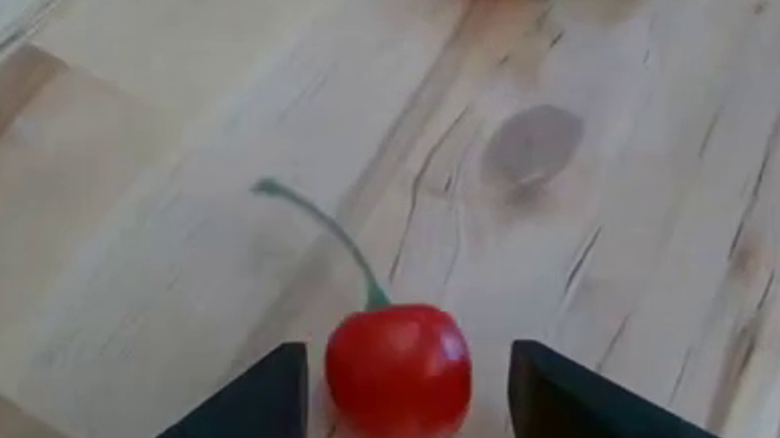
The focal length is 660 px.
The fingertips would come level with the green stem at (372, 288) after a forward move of 1.8cm.
